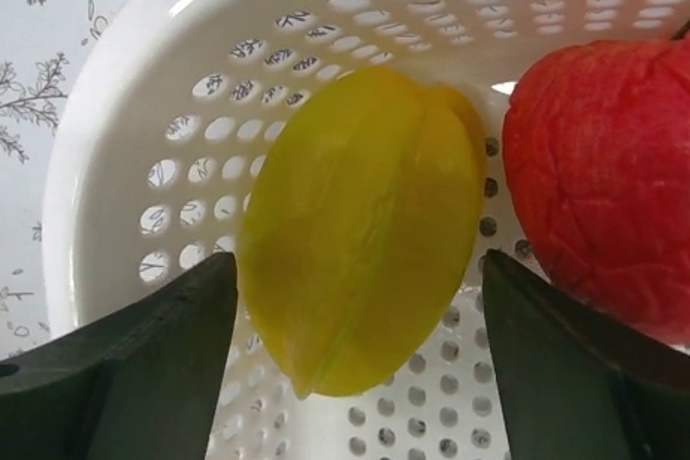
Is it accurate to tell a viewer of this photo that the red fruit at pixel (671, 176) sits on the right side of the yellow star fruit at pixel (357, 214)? yes
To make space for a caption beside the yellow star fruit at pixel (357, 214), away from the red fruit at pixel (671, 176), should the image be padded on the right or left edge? left
